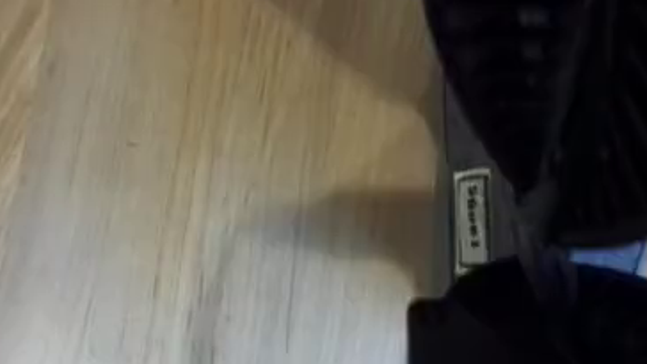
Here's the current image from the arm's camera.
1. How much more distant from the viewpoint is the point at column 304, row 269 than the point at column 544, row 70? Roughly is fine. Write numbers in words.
fourteen centimetres
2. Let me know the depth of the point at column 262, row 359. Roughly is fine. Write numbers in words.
twenty-eight centimetres
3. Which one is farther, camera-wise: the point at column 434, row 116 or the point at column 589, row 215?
the point at column 434, row 116
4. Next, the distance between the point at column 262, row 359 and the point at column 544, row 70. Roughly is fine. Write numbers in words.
nineteen centimetres
